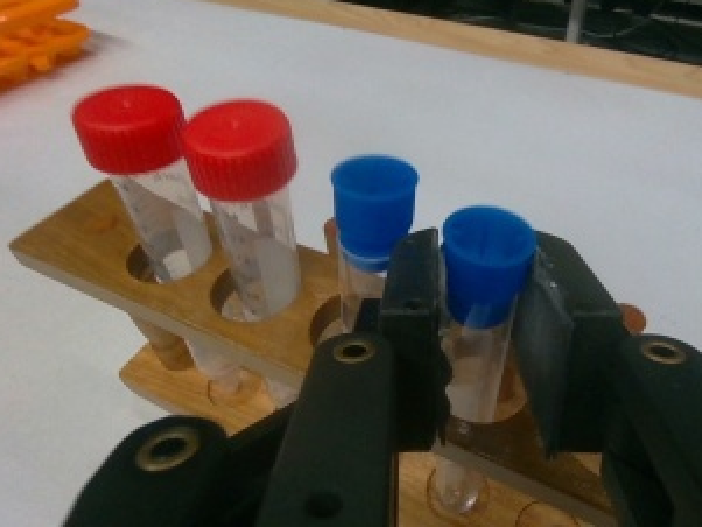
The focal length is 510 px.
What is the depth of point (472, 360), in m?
0.09
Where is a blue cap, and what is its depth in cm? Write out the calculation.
Position in the image: (488, 239)
Edges: (489, 208), (489, 325)
Span in the image = 325 - 208 = 117 px
Physical span ≈ 2.0 cm
Depth = focal length · physical span / span in the image = 510 · 2.0 / 117 = 8.7 cm
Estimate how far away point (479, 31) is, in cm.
48.0
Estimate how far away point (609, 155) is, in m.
0.31
